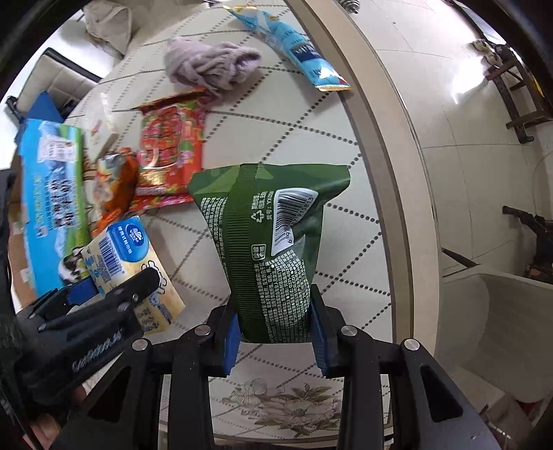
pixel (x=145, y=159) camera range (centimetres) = 15
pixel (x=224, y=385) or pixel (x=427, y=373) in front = pixel (x=427, y=373)
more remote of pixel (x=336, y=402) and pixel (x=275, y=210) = pixel (x=336, y=402)
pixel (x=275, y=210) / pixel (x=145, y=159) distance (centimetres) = 15
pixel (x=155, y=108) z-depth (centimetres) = 15
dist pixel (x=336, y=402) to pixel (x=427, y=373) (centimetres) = 21
